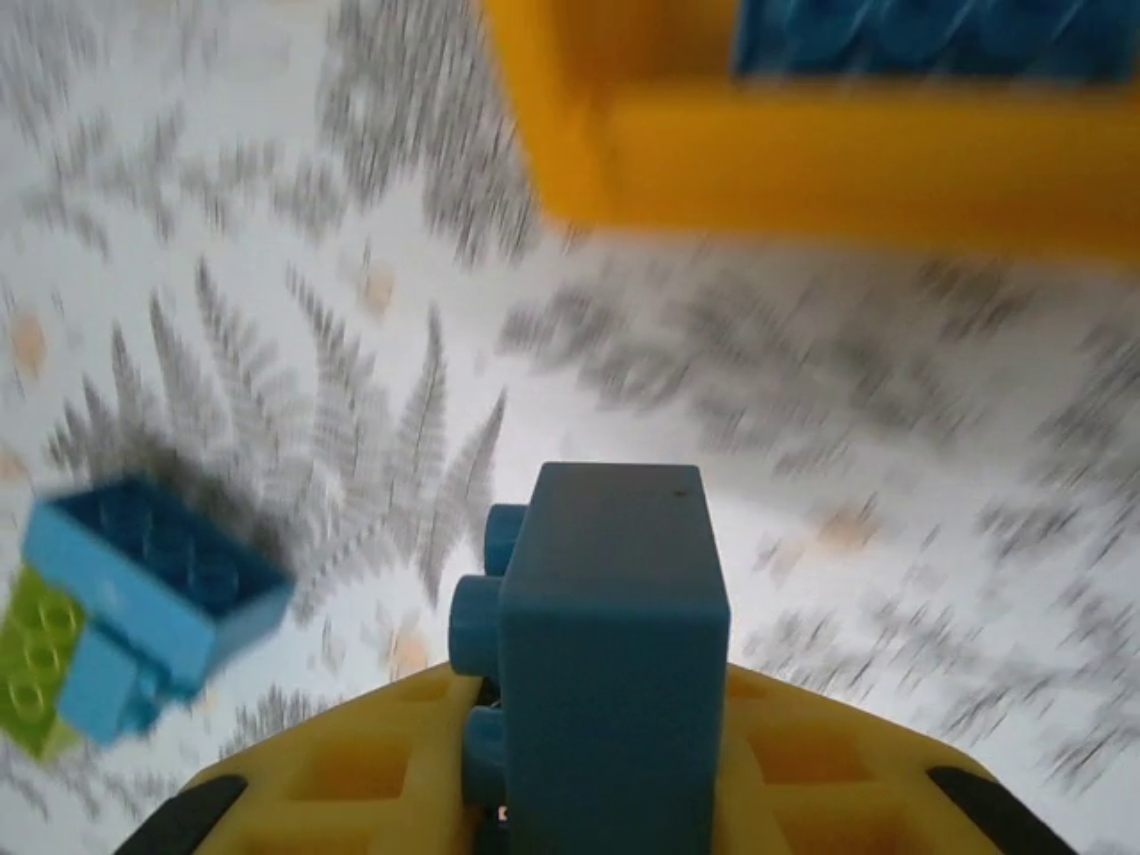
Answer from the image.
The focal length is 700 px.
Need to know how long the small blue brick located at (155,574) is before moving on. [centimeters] 6.4 cm
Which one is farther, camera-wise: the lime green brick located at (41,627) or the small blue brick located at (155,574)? the lime green brick
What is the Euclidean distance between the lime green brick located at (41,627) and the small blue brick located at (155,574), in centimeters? 6.4 cm
